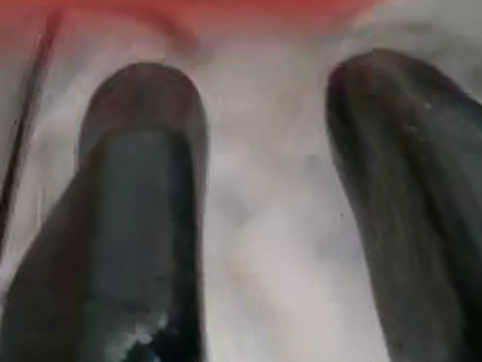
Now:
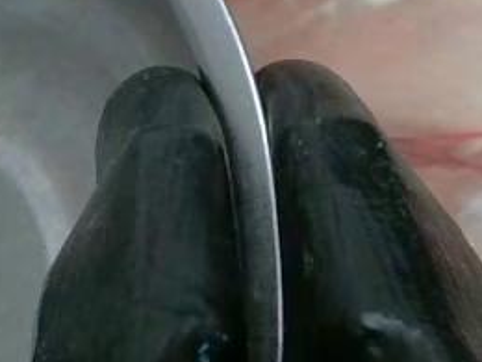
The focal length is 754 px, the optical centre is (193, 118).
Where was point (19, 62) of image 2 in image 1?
out of view
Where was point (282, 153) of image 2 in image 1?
on the gripper
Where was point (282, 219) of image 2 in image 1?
on the gripper
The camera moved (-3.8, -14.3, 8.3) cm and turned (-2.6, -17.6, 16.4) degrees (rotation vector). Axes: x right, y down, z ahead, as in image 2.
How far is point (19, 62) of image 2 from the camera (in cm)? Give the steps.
In image 1: out of view, so can't triangulate
Estimated depth: about 15.0 cm
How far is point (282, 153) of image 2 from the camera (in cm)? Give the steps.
In image 1: it moves with the camera, so can't triangulate
Estimated depth: about 7.3 cm
